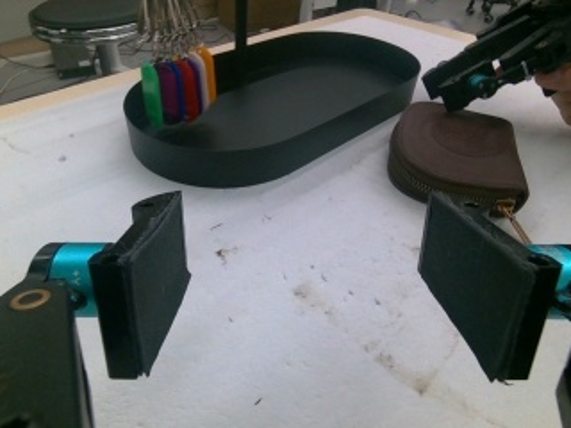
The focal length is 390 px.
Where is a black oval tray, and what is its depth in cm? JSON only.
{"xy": [325, 84], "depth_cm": 39.9}
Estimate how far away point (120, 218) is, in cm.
23.9
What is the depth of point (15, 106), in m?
0.350
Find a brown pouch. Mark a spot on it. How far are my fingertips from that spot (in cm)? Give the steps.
Where the fingertips would meet: pixel (302, 239), depth ~ 11.4 cm
Brown pouch: pixel (454, 156), depth ~ 25.4 cm
Ahead = object depth - fingertip depth = 25.4 - 11.4 = 14.0 cm
Right of the fingertips ~ 11.1 cm
Down from the fingertips ~ -4.6 cm
Straight-line distance = sqrt(ahead**2 + right**2 + down**2) = sqrt(14.0**2 + 11.1**2 + (-4.6)**2) = 18.4 cm
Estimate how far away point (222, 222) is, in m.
0.240
